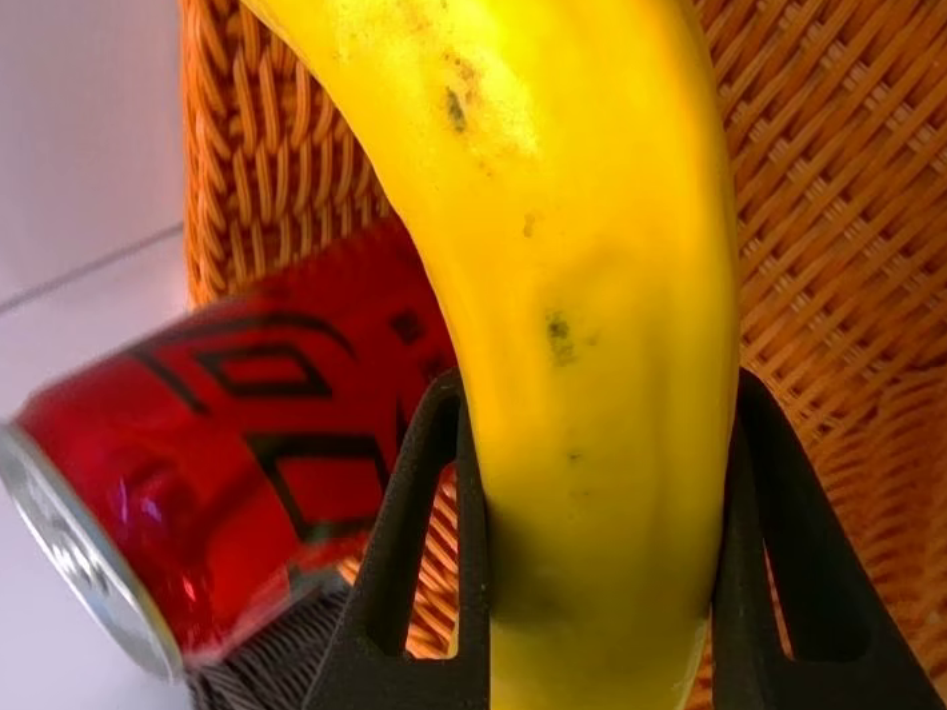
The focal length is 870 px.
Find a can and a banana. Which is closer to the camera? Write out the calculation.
Can: pixel (198, 462), depth ~ 15.3 cm
Banana: pixel (506, 55), depth ~ 7.2 cm
Compare the depths: 7.2 < 15.3
Closer to the camera: banana
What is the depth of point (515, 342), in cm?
8.7
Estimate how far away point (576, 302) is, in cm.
8.3
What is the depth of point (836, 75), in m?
0.169
